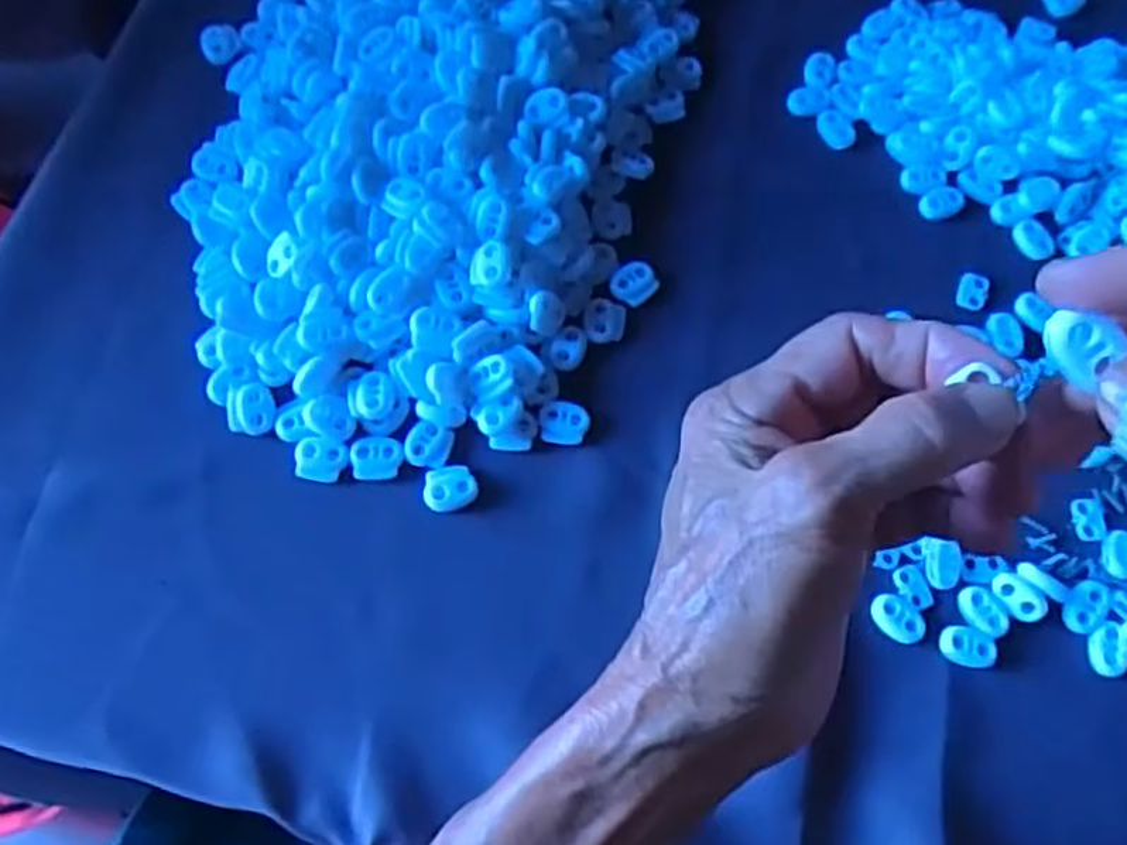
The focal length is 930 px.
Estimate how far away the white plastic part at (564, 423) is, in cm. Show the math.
Endpoints: (539, 423), (590, 423)
Physical span ≈ 2.2 cm
Apparent span = 590 − 539 = 51 px
Depth = focal length × physical span / apparent span = 930 × 2.2 / 51 = 40.1 cm
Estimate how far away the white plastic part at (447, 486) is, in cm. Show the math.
Endpoints: (423, 489), (478, 489)
Physical span ≈ 2.3 cm
Apparent span = 478 − 423 = 55 px
Depth = focal length × physical span / apparent span = 930 × 2.3 / 55 = 38.9 cm
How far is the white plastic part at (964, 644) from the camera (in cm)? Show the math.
Endpoints: (939, 647), (997, 647)
Physical span ≈ 2.4 cm
Apparent span = 997 − 939 = 58 px
Depth = focal length × physical span / apparent span = 930 × 2.4 / 58 = 38.5 cm
